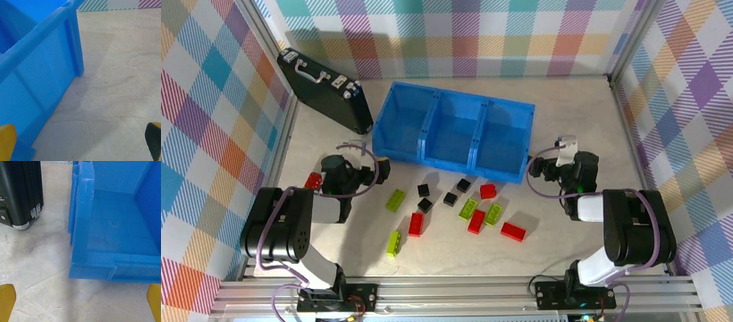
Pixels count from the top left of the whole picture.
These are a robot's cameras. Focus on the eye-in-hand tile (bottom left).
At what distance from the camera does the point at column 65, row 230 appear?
20.7 cm

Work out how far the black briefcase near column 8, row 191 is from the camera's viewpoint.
13.3 cm

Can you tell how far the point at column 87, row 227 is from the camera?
9.5 cm

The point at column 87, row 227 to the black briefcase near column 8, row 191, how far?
9.7 cm

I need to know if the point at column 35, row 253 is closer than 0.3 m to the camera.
yes

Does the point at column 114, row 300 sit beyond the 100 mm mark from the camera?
yes

